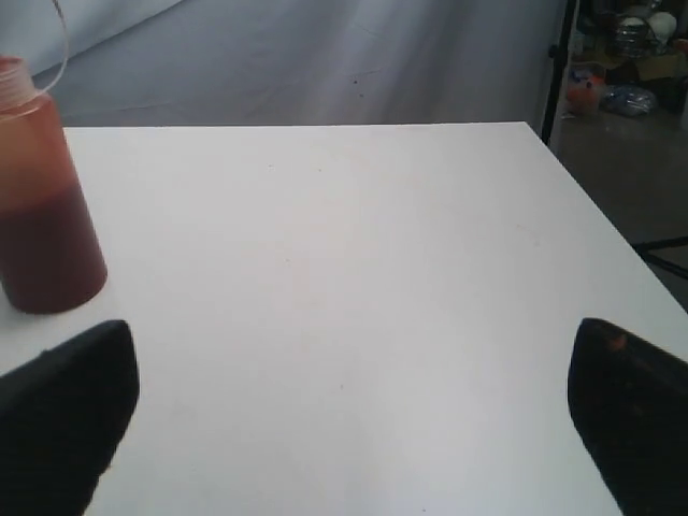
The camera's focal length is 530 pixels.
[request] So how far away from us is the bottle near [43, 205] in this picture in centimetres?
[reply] 35.2 cm
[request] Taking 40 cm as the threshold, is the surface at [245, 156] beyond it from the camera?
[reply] yes
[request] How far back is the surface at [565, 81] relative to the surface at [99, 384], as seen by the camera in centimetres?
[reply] 109.3 cm
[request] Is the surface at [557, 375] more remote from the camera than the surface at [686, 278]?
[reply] no
